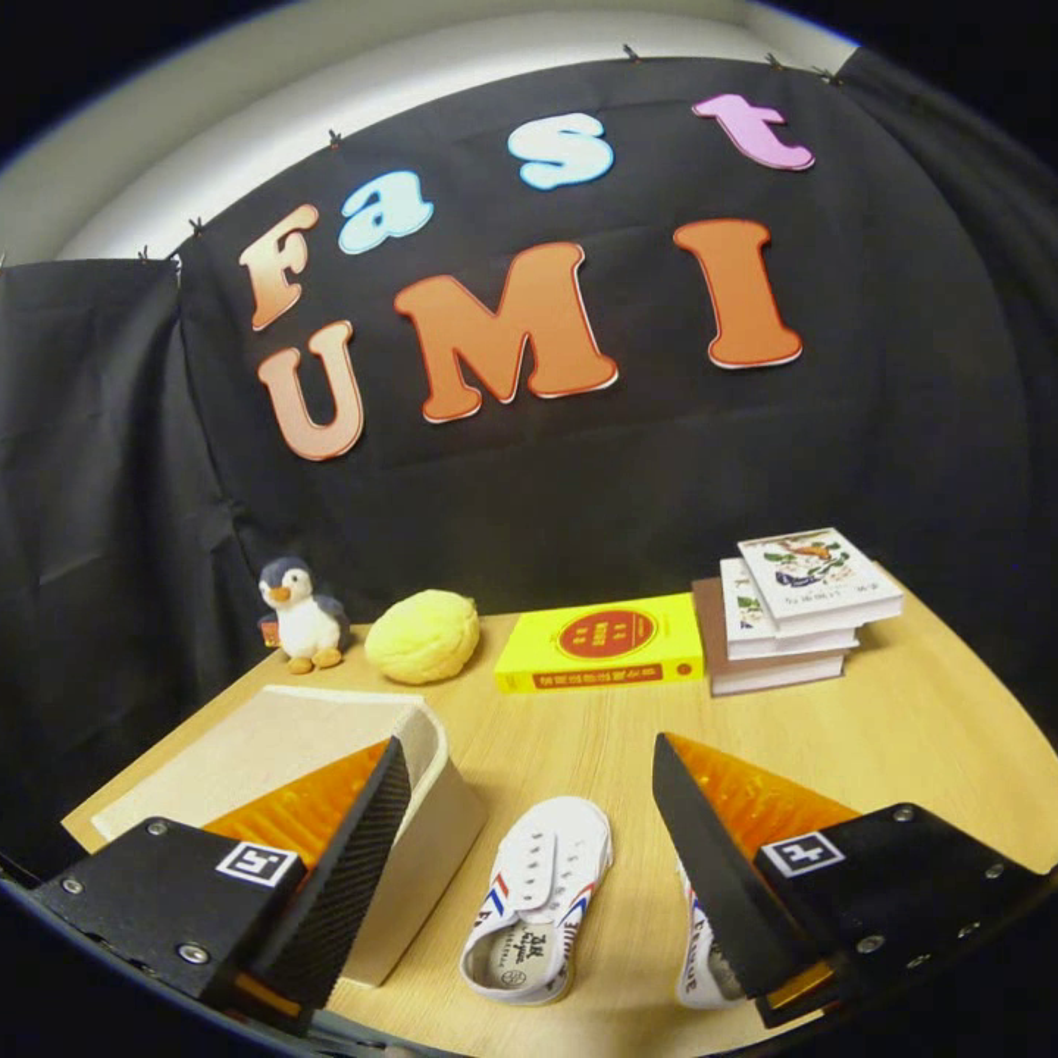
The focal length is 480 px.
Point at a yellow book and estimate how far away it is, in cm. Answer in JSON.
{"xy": [603, 642], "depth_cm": 59.0}
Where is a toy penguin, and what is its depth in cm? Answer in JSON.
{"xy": [301, 614], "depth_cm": 74.7}
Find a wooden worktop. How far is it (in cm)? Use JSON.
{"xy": [892, 720], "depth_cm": 33.6}
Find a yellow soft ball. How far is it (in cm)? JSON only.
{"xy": [423, 637], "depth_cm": 62.2}
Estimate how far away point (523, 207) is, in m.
0.648
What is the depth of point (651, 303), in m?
0.671
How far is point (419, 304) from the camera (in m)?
0.772
